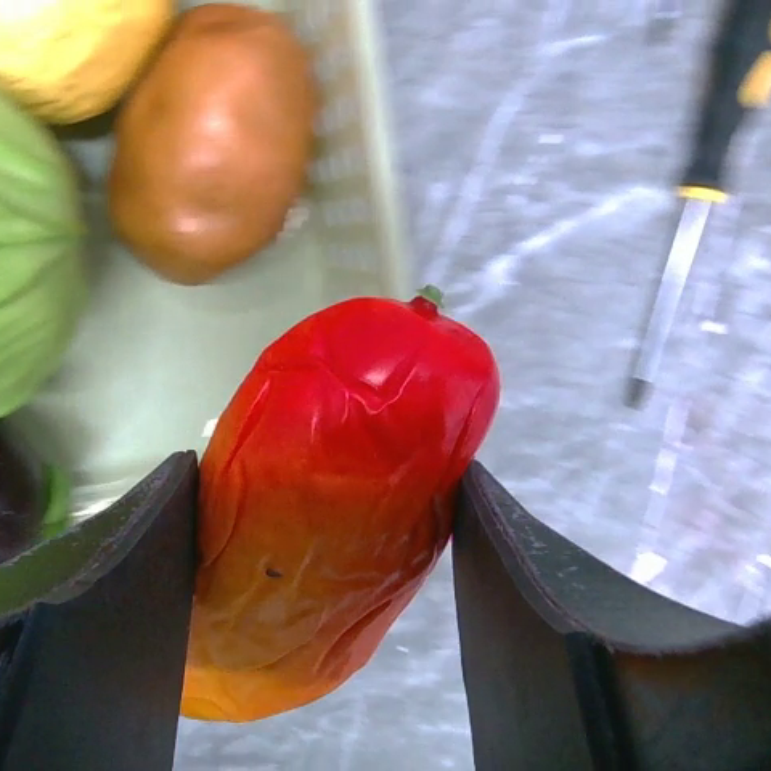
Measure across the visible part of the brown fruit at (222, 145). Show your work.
Actual size ≈ 5.9 cm
Edges: (118, 130), (308, 158)
Size in the image = √((308 − 118)² + (158 − 130)²) = 192 px
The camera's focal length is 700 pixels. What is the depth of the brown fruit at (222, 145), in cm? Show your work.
Depth = focal length × actual size ÷ size in the image = 700 × 5.9 ÷ 192 = 21.5 cm
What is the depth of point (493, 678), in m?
0.097
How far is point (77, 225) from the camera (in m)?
0.193
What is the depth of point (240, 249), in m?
0.222
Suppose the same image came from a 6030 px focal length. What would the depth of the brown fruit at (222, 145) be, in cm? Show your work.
Depth = focal length × actual size ÷ size in the image = 6030 × 5.9 ÷ 192 = 185.3 cm
